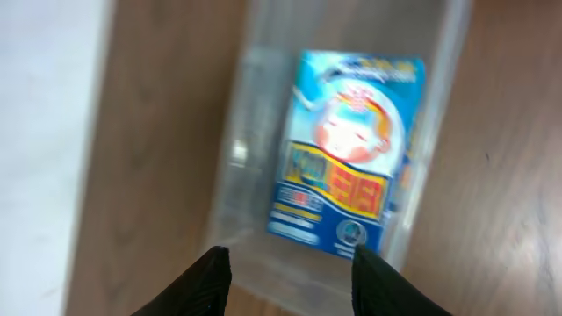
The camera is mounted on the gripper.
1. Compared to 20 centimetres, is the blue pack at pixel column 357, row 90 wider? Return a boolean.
False
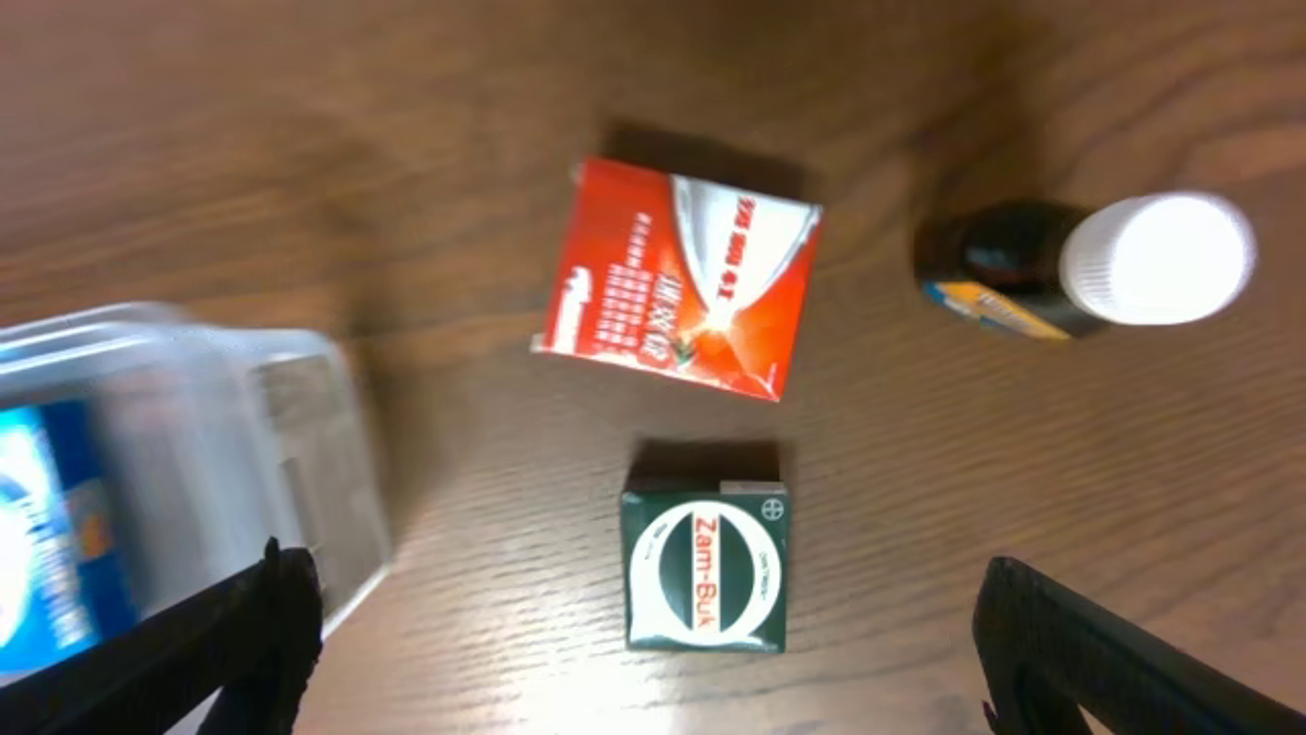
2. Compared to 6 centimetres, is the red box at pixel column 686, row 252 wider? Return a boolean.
True
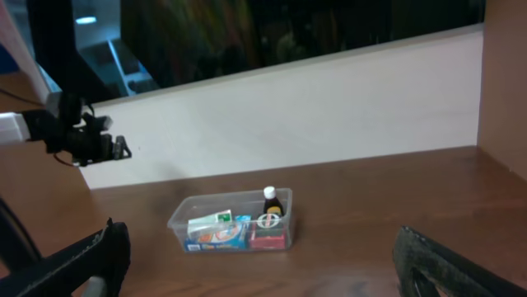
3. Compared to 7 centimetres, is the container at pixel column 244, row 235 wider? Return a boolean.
True
